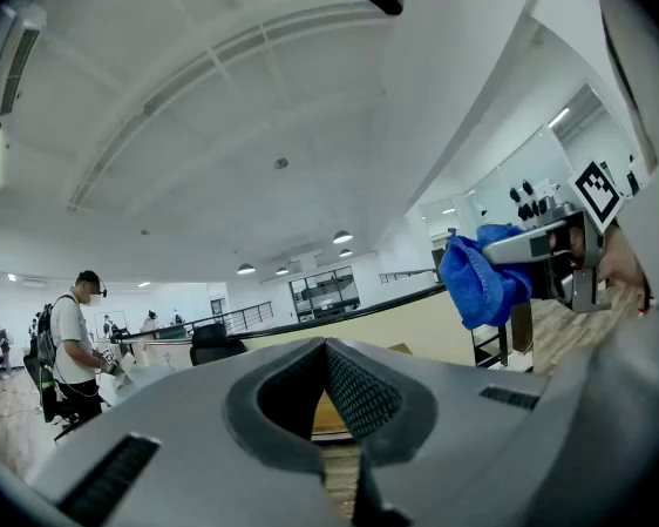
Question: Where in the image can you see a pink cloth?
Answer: Not visible.

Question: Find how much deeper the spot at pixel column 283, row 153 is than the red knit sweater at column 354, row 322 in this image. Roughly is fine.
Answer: Not in view.

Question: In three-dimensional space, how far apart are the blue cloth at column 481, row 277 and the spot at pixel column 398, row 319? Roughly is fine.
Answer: Approximately 4 feet.

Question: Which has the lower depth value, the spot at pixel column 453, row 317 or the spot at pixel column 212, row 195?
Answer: The spot at pixel column 453, row 317.

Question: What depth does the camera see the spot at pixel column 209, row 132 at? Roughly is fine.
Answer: Approximately 6 feet.

